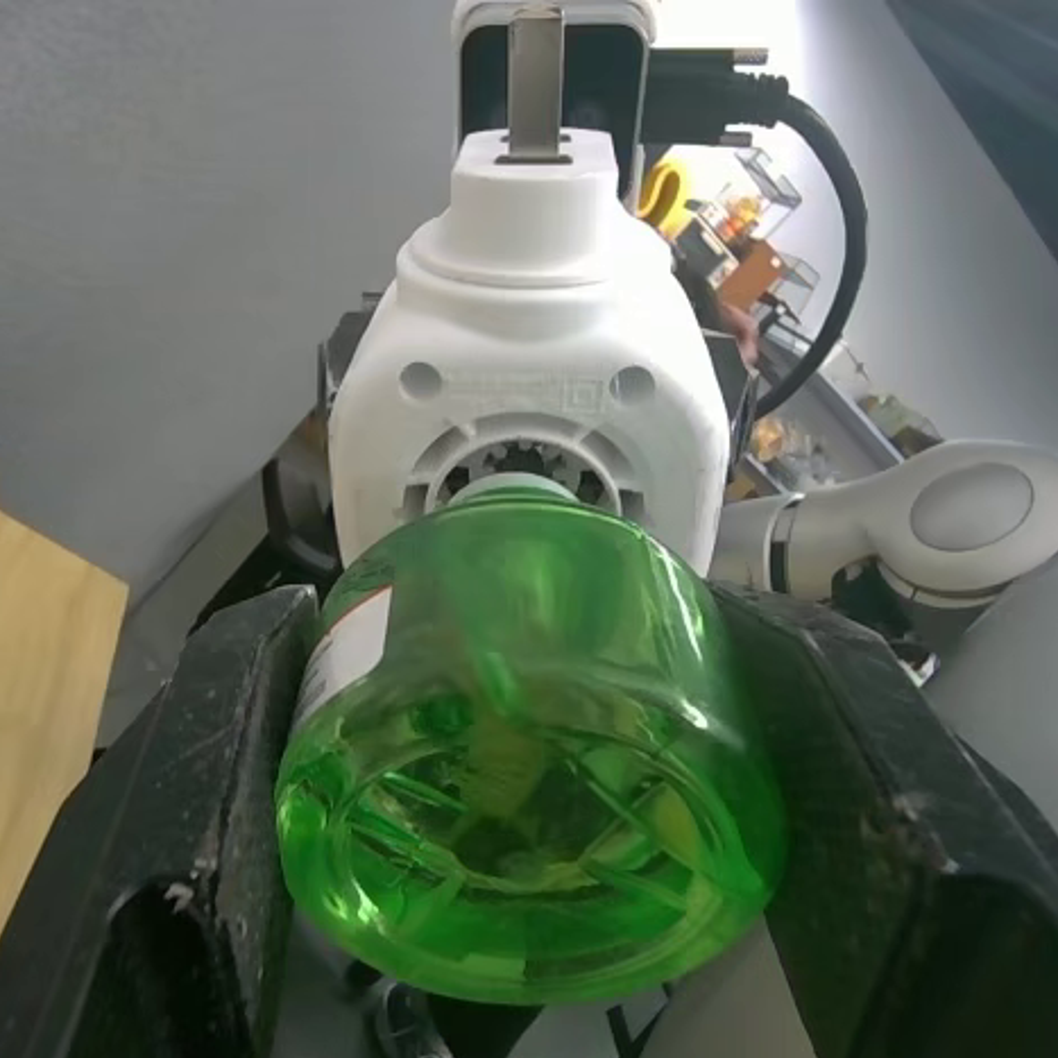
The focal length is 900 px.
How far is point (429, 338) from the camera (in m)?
0.109
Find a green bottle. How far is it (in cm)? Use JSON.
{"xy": [531, 805], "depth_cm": 7.6}
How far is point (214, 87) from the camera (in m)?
0.675
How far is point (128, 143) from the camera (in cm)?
68.7
